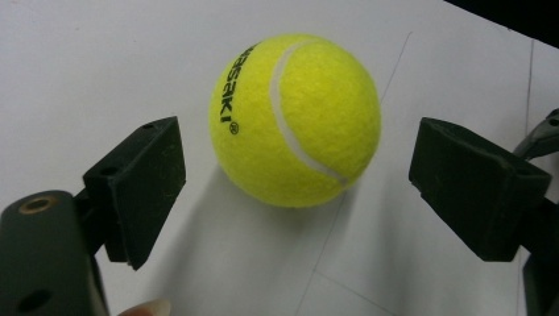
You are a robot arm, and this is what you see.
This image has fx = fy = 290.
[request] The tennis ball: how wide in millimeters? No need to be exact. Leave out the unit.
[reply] 59
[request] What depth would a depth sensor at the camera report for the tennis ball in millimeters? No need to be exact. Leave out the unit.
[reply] 85
